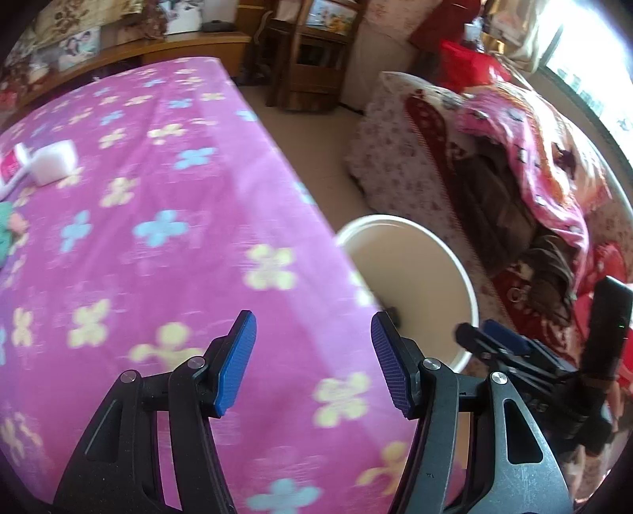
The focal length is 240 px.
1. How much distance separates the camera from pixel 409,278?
45.4 centimeters
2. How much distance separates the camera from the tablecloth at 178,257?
16.0 centimeters
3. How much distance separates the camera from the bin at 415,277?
44.0 centimeters
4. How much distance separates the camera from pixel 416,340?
44.8 centimeters
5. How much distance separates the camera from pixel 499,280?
46.2 centimeters
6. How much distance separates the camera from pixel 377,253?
43.2 centimeters
